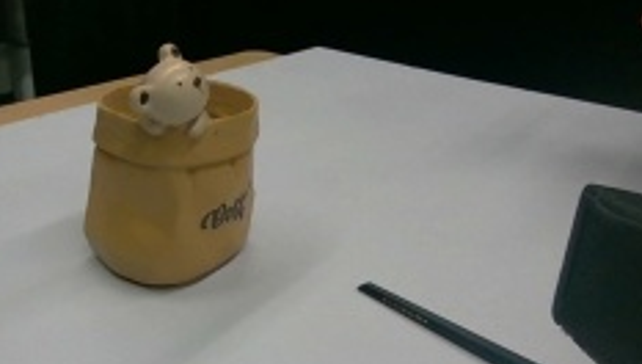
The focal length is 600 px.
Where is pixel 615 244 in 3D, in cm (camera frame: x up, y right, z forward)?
(-0.8, 3.8, 8.4)

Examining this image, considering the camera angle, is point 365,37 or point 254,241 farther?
point 365,37

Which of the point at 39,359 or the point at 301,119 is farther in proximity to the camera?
the point at 301,119

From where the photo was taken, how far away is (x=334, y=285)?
28.8 centimetres

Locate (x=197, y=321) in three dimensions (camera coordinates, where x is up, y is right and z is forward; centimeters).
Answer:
(-5.9, -5.3, 24.8)

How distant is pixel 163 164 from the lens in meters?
0.243

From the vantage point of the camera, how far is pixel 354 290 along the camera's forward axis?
285mm

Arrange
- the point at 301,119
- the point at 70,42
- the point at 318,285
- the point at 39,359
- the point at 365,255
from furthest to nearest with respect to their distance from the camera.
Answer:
the point at 70,42 → the point at 301,119 → the point at 365,255 → the point at 318,285 → the point at 39,359

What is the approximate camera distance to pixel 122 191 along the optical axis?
0.249 meters

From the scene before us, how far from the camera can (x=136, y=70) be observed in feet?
9.544

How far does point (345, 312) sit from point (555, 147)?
0.312 m

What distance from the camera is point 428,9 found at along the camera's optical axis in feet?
3.853

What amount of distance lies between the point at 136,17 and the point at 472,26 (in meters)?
2.101

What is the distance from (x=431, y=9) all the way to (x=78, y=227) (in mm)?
984

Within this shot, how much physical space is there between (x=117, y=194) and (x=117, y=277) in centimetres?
4.5

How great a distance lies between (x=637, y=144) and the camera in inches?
21.20

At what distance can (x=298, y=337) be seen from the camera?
0.247m

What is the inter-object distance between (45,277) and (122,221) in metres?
0.051

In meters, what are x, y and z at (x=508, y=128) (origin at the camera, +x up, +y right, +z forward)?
(0.045, 0.157, 0.549)

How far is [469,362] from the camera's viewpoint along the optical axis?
24.8 centimetres

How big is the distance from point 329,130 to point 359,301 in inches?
9.34

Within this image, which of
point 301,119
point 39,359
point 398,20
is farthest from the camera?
point 398,20

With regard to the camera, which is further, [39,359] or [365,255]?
[365,255]
